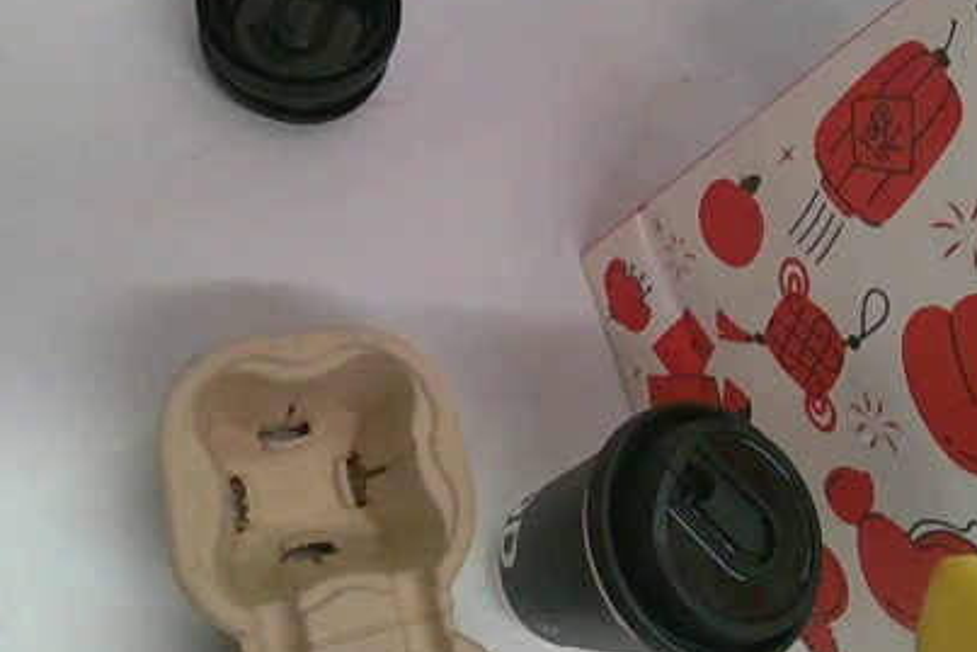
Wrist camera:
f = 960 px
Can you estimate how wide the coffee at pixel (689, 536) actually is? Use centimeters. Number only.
10.5
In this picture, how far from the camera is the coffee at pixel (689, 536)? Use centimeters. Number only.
29.9
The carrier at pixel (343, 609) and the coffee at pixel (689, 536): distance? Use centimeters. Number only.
11.4
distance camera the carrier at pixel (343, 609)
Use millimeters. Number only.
313
